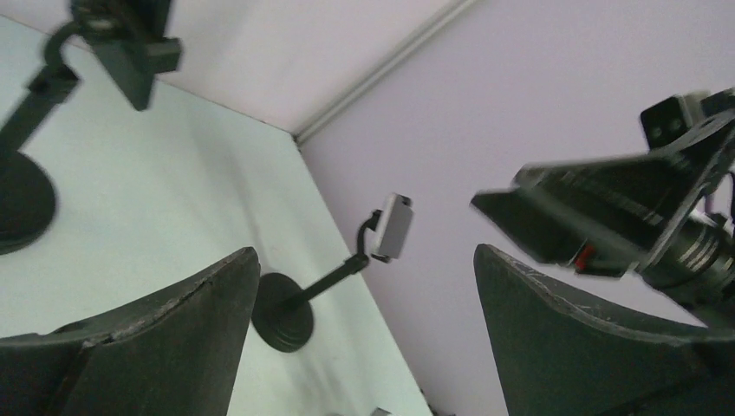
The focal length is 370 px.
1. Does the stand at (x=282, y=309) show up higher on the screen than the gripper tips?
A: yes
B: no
B: no
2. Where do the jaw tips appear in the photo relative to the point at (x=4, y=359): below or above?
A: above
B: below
A: above
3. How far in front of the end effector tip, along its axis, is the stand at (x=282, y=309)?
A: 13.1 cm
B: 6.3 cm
A: 13.1 cm
